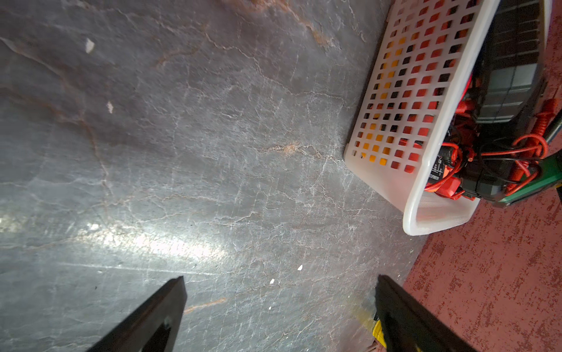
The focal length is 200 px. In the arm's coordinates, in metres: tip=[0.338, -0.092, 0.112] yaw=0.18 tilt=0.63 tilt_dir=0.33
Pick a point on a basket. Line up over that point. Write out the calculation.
Basket: at (404, 91)
Spot straight below the gripper: (210, 199)
Offset right in the picture ≈ 0.176 m
Offset up in the picture ≈ 0.080 m
Picture right, in the arm's axes = (cos(yaw), sin(yaw)) = (cos(0.18), sin(0.18)) = (0.984, 0.179)
Picture up, in the arm's axes = (-sin(yaw), cos(yaw)) = (-0.179, 0.984)
Move = offset right × picture right + offset up × picture up = 0.176 × (0.984, 0.179) + 0.080 × (-0.179, 0.984) = (0.159, 0.110) m
Target = tip + move = (0.338, -0.092) + (0.159, 0.110) = (0.497, 0.018) m
Distance to move = √(0.159² + 0.110²) = 0.193 m
Lined up to begin with (within 0.02 m)? 0.193 ≥ 0.02, so no
